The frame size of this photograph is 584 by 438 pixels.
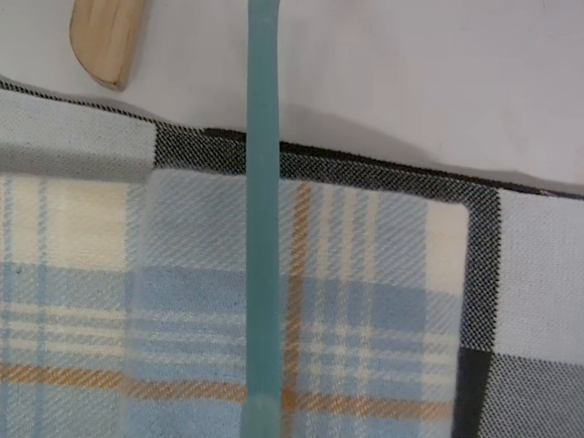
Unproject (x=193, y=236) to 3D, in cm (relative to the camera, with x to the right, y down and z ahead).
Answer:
(-4.5, 0.8, 23.5)

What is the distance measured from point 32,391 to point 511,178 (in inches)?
9.91

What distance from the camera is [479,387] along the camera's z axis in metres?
0.256

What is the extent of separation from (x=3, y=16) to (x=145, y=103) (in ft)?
0.274

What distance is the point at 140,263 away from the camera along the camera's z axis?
0.765 feet

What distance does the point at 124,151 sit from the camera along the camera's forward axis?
0.850ft

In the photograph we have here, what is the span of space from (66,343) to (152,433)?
0.054 meters

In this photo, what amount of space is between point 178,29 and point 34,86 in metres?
0.079

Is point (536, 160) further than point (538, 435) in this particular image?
Yes

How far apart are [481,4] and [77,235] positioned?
229mm

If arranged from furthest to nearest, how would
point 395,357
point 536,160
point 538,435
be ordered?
point 536,160
point 538,435
point 395,357

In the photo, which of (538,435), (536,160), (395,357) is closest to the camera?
(395,357)

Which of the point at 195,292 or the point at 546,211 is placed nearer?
the point at 195,292

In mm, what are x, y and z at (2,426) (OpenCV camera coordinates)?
(-130, 87, 221)

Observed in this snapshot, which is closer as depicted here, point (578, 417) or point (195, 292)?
point (195, 292)

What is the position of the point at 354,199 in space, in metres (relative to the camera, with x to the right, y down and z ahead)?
(0.024, -0.006, 0.219)

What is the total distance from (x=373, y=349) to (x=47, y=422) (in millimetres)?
147

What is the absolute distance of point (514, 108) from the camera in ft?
0.931

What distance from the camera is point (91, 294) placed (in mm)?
231

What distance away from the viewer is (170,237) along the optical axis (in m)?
0.234

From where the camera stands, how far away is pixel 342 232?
0.712 feet

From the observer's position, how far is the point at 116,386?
0.228 meters

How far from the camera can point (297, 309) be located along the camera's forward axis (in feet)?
0.696
